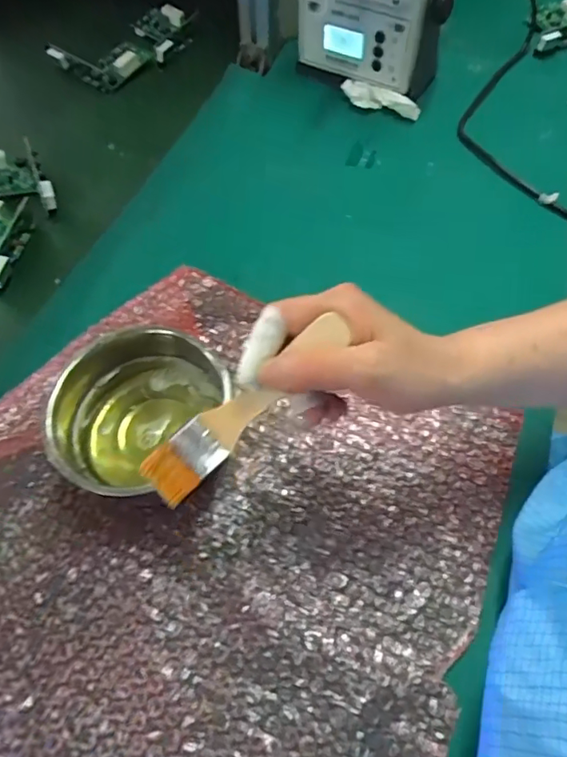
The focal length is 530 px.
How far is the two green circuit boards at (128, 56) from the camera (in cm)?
73.1
